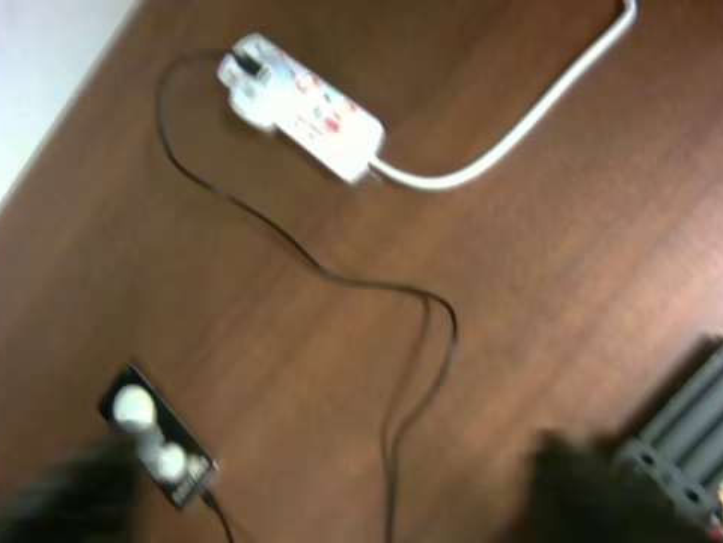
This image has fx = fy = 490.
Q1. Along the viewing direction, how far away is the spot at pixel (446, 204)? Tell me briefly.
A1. The spot at pixel (446, 204) sits about 474 mm away.

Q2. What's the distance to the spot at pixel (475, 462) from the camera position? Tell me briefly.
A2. 435 mm or so.

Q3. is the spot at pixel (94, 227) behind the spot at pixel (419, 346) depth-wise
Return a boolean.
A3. True

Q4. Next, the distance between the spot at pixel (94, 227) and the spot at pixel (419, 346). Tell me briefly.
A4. approx 438 mm

